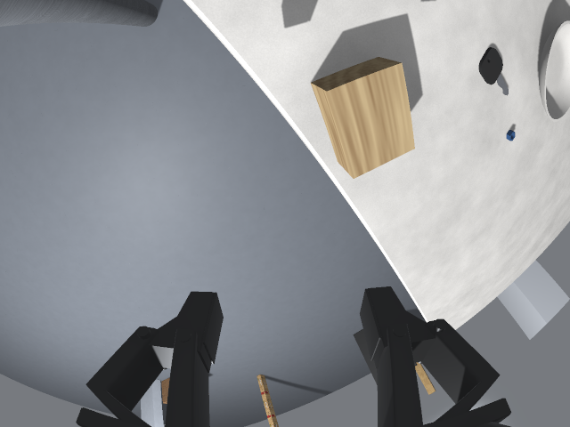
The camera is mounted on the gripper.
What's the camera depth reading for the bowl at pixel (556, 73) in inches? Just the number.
6.5
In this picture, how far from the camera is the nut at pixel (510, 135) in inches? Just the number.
7.7
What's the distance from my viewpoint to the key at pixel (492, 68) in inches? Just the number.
6.0
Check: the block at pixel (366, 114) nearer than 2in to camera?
No.
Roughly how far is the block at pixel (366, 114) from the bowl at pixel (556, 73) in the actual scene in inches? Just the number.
10.4
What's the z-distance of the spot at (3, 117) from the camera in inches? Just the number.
27.4
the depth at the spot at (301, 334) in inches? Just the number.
89.4
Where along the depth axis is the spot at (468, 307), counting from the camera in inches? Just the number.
18.0
